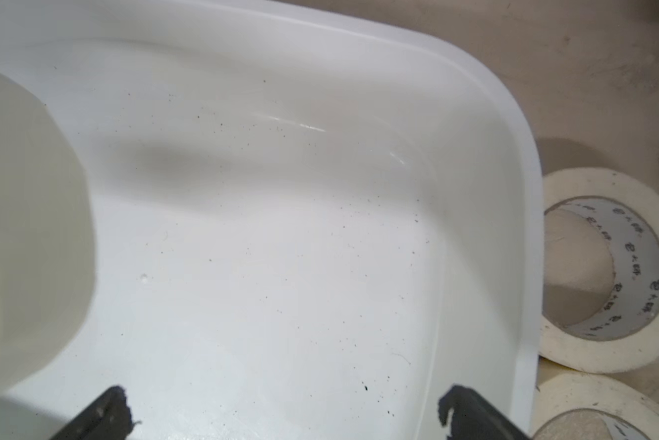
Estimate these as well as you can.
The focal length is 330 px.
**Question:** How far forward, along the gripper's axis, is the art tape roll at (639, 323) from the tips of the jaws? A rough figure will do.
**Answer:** Around 9cm to go.

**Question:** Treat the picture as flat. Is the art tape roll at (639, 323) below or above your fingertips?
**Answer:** In the picture, the art tape roll at (639, 323) is above the fingertips.

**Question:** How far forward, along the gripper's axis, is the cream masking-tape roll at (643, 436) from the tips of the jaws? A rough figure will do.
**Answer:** Around 6cm to go.

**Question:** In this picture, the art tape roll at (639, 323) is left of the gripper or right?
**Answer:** Looks like right.

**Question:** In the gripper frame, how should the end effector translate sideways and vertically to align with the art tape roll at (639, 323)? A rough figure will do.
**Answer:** The sideways and vertical offset from the gripper's axis to the art tape roll at (639, 323) is 21cm right and 5cm down.

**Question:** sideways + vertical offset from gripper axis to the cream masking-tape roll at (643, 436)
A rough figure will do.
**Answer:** In gripper coordinates, pointing the fingers straight at the cream masking-tape roll at (643, 436) calls for a shift of 20cm right and 10cm down.

